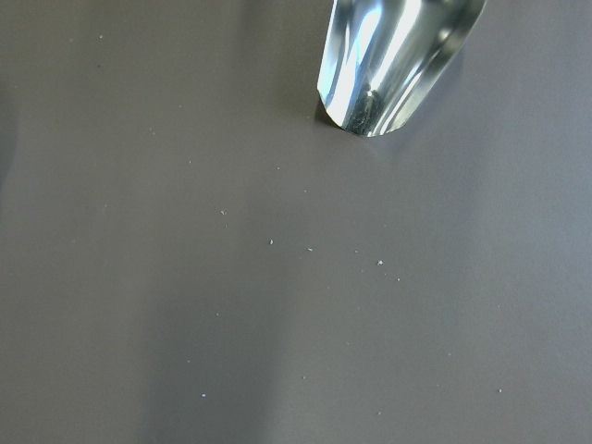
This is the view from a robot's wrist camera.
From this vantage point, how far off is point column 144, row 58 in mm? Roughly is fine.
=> 330 mm
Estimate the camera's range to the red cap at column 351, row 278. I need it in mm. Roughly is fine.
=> The camera can't see the red cap from here.
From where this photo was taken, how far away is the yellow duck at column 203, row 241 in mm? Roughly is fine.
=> This image doesn't seem to have a yellow duck in it.
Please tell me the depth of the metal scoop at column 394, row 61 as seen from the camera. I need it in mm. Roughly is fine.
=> 301 mm
